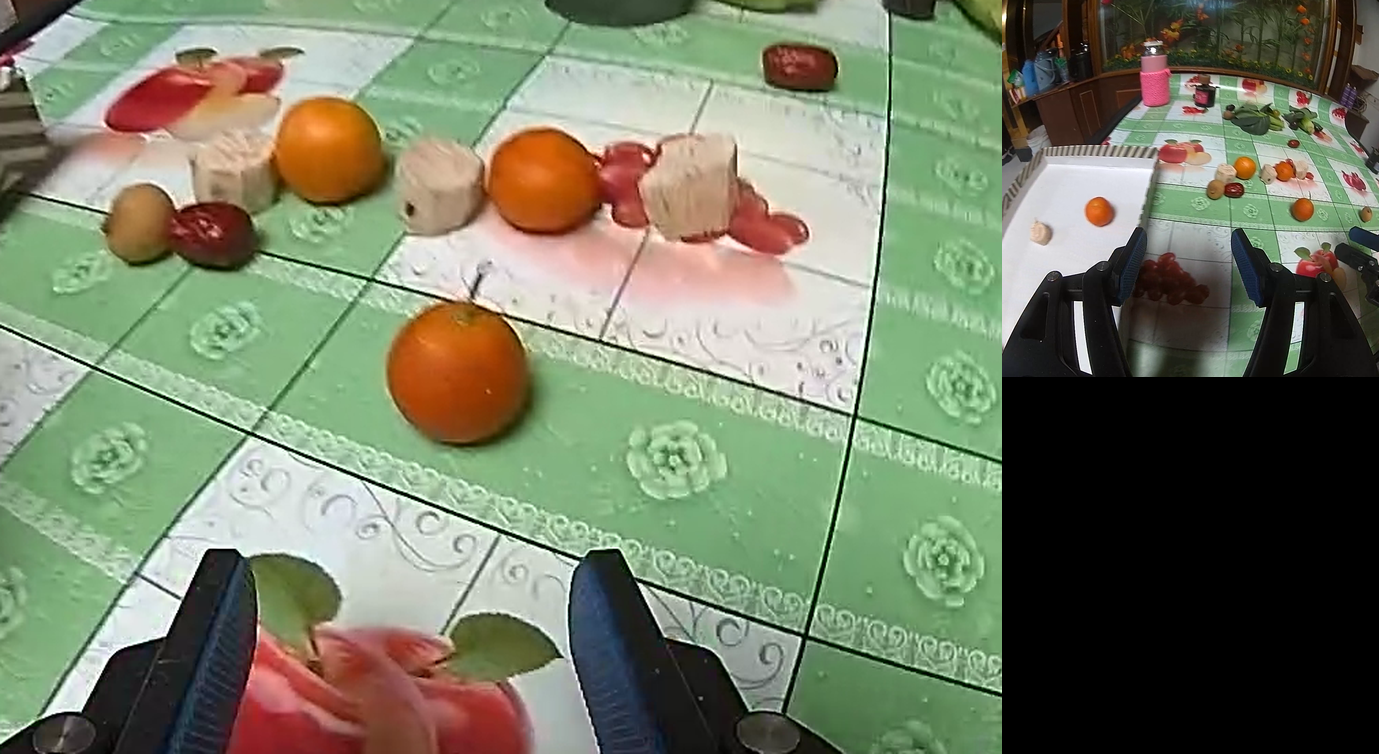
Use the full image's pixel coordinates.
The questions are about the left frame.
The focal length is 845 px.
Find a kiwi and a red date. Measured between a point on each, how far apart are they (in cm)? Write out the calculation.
Kiwi: pixel (137, 220), depth ~ 25.2 cm
Red date: pixel (212, 234), depth ~ 24.6 cm
Gap across the image ~ 2.7 cm
Depth gap = 25.2 - 24.6 = 0.6 cm
Total distance = sqrt(gap across the image**2 + depth gap**2) = sqrt(2.7**2 + 0.6**2) = 2.8 cm
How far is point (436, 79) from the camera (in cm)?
31.5
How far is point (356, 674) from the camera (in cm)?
15.8
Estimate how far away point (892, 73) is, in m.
0.284
